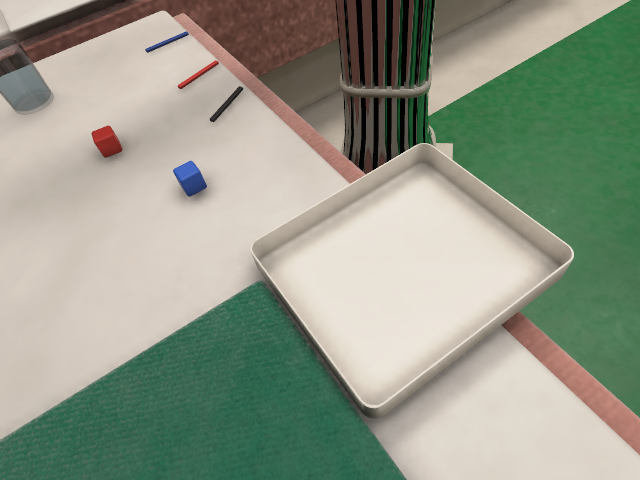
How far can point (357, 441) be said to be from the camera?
1.617ft

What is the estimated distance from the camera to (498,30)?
244.1cm

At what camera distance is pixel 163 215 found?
78.3 cm

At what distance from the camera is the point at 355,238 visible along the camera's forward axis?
70.0cm

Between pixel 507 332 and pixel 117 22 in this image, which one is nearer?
pixel 507 332

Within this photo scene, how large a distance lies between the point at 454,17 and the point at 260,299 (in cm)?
236.7

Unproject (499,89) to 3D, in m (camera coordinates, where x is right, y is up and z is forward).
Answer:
(0.862, 0.723, 2.127)

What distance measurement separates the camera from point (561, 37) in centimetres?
233.2

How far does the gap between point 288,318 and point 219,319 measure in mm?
95

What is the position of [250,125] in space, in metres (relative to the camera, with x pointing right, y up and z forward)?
(-0.142, 0.234, 0.905)

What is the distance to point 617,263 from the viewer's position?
1.507m

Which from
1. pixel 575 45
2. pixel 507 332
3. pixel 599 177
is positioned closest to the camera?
pixel 507 332

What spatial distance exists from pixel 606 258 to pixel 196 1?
5.387ft

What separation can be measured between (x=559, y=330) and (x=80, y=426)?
135.1 cm

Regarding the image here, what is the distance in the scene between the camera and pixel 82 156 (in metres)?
0.910

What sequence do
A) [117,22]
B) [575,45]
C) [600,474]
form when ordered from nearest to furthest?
1. [600,474]
2. [117,22]
3. [575,45]

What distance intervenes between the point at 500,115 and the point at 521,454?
1822mm

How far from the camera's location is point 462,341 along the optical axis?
1.902 ft

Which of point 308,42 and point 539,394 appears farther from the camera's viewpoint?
point 308,42

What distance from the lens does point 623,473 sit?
47.5cm

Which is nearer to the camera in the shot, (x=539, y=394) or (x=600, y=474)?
(x=600, y=474)

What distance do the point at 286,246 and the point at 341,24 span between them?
706 mm

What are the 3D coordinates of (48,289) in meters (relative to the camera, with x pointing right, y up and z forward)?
(-0.439, -0.080, 0.715)
